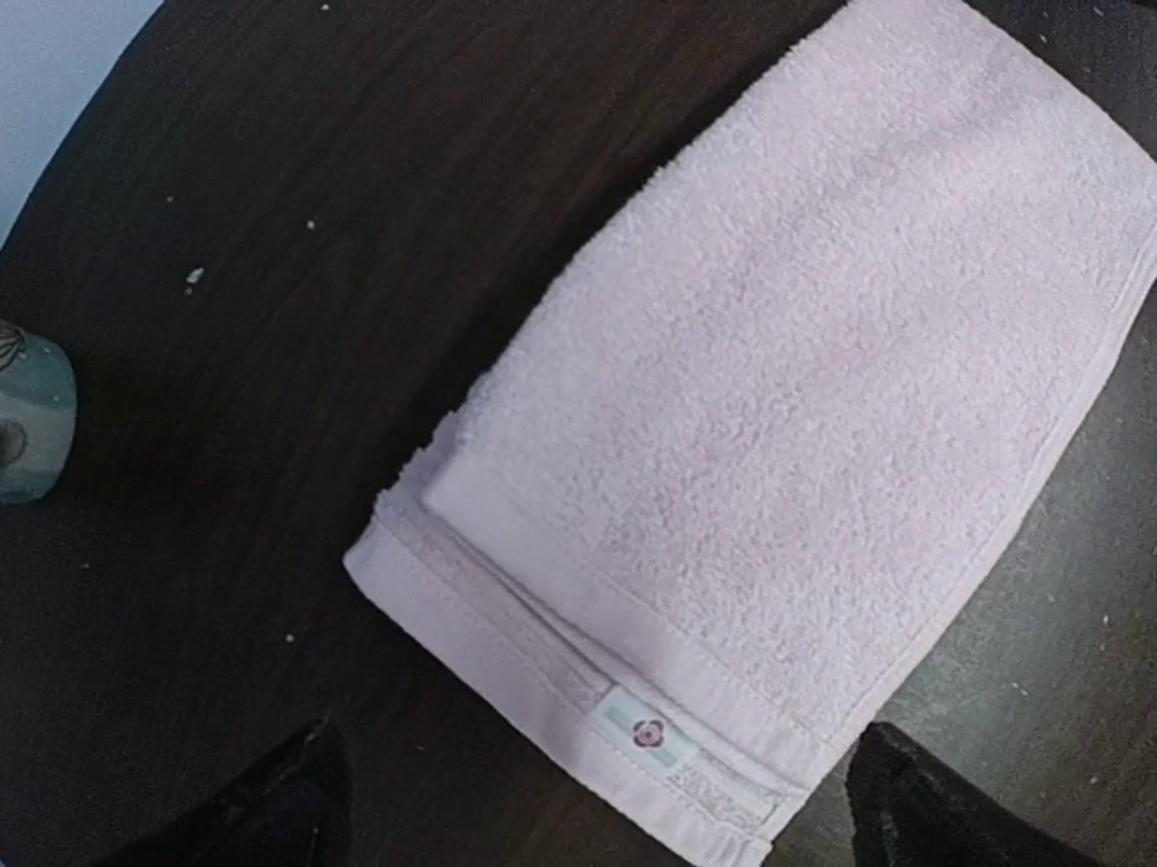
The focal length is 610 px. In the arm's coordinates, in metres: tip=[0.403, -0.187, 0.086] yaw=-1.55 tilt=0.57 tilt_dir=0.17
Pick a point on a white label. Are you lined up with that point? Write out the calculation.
White label: pixel (633, 727)
Where the gripper would land: (623, 682)
Gap right in the image ≈ 0.003 m
Gap up in the image ≈ -0.013 m
Image right, in the arm's axes = (cos(yaw), sin(yaw)) = (cos(-1.55), sin(-1.55)) = (0.021, -1.000)
Image up, in the arm's axes = (-sin(yaw), cos(yaw)) = (1.000, 0.021)
Move = gap right × image right + gap up × image up = 0.003 × (0.021, -1.000) + (-0.013) × (1.000, 0.021) = (-0.013, -0.003) m
Goal = tip + move = (0.403, -0.187) + (-0.013, -0.003) = (0.390, -0.190) m
Distance to move = √((-0.013)² + (-0.003)²) = 0.013 m
Lined up (within 0.02 m)? 0.013 < 0.02, so yes
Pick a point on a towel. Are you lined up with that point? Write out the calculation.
Towel: pixel (778, 419)
Where the gripper would land: (623, 682)
Gap right in the image ≈ 0.041 m
Gap up in the image ≈ 0.070 m
Image right, in the arm's axes = (cos(yaw), sin(yaw)) = (cos(-1.55), sin(-1.55)) = (0.021, -1.000)
Image up, in the arm's axes = (-sin(yaw), cos(yaw)) = (1.000, 0.021)
Move = gap right × image right + gap up × image up = 0.041 × (0.021, -1.000) + 0.070 × (1.000, 0.021) = (0.071, -0.040) m
Goal = tip + move = (0.403, -0.187) + (0.071, -0.040) = (0.474, -0.227) m
Distance to move = √(0.071² + (-0.040)²) = 0.081 m
Lined up (within 0.02 m)? 0.081 ≥ 0.02, so no
